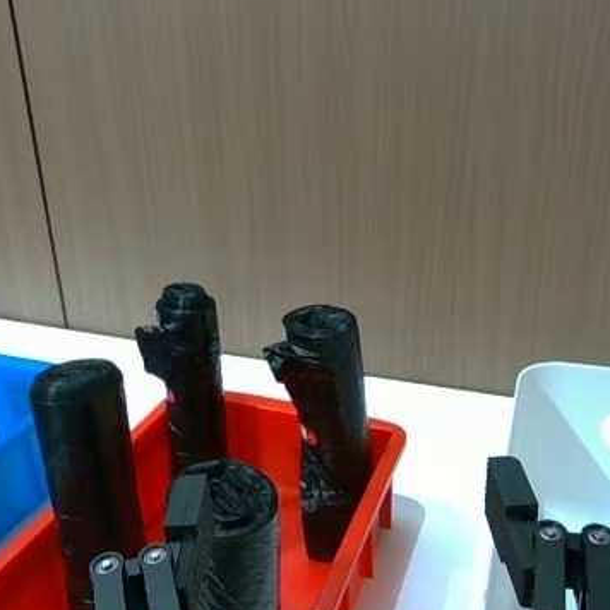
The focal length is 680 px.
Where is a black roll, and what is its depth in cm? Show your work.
Location: (79, 398)
Edges: (52, 504), (135, 493)
Size in the image = √((135 − 52)² + (504 − 493)²) = 84 px
True size ≈ 4.1 cm
Depth = focal length × true size ÷ size in the image = 680 × 4.1 ÷ 84 = 33.2 cm
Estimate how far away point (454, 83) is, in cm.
54.4
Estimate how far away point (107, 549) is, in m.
0.35
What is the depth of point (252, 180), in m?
0.63
